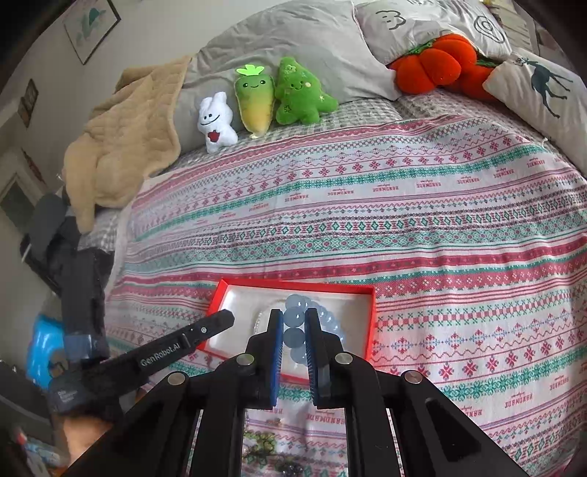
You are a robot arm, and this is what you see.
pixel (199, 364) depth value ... 26.5 centimetres
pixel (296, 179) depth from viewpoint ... 37.0 centimetres
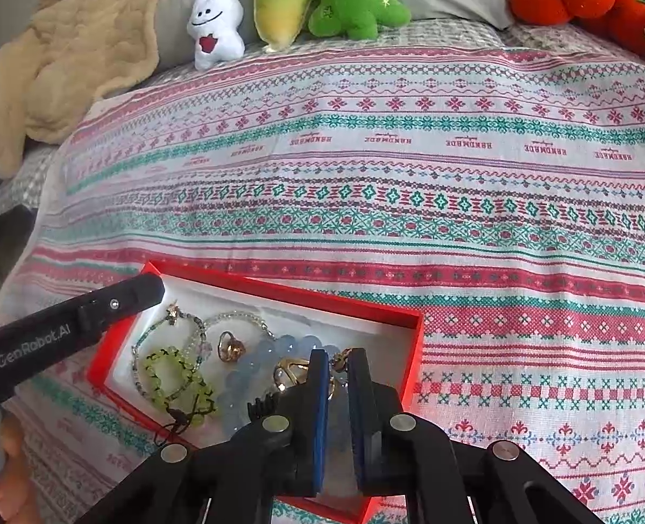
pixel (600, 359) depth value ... 13.6 centimetres
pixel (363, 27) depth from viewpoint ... 43.5 centimetres
